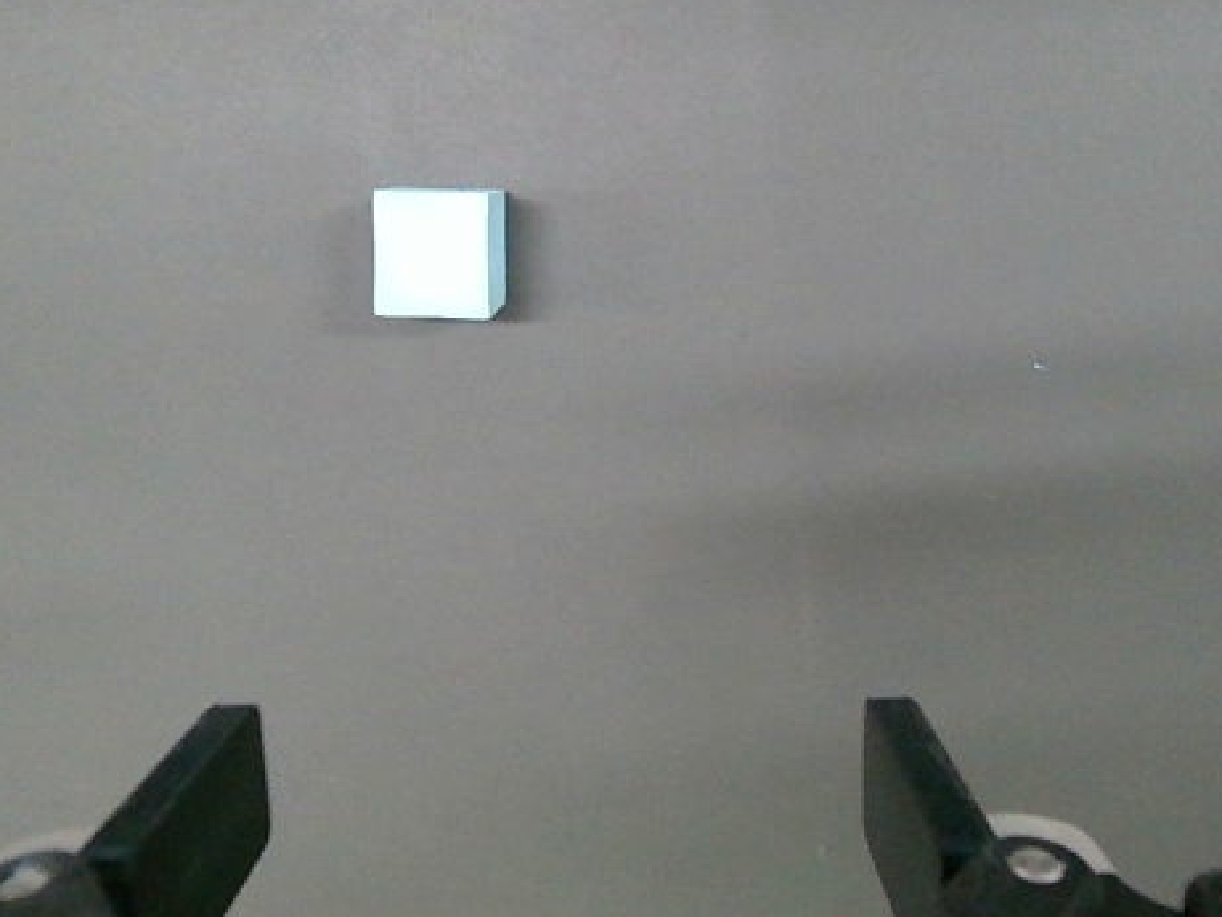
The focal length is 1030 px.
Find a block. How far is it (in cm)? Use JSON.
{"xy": [441, 237], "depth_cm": 50.4}
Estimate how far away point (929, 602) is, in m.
0.597
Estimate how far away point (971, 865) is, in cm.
11.0
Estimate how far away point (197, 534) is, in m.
0.599
